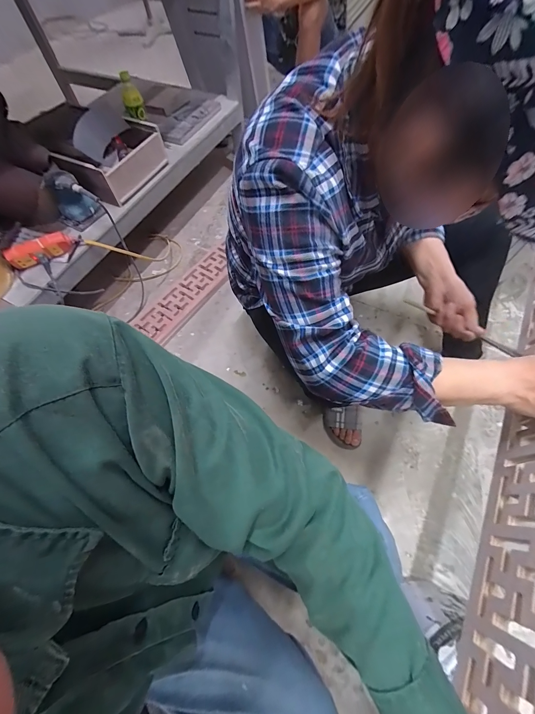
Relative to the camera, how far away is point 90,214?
0.902 meters

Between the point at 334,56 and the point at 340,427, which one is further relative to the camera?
the point at 340,427

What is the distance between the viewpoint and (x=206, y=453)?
0.212 metres

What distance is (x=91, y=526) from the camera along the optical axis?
173 millimetres

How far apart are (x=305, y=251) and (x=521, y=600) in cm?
44.8

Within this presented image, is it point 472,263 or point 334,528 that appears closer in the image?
point 334,528

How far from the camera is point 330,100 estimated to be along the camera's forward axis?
30.9 cm

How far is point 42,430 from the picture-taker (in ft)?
0.513

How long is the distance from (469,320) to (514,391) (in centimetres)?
19.9

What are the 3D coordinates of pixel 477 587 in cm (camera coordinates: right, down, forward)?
(27.6, 30.3, 37.4)

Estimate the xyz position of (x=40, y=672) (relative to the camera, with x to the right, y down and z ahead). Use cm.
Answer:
(-11.5, 16.0, 14.4)

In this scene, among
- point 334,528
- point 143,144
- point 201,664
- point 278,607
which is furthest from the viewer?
point 143,144

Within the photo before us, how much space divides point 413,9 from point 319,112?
10.8cm

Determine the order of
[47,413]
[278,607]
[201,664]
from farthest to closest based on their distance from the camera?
1. [278,607]
2. [201,664]
3. [47,413]

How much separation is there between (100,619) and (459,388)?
431 millimetres

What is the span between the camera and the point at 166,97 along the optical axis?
1176 mm

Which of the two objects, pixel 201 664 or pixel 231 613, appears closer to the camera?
pixel 201 664

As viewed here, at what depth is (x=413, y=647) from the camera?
227 millimetres

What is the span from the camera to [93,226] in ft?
3.029

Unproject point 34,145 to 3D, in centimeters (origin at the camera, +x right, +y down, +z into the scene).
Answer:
(-74.4, -67.3, 90.5)

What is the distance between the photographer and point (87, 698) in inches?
7.83

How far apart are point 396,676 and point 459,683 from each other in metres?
0.206

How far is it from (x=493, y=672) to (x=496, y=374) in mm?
324
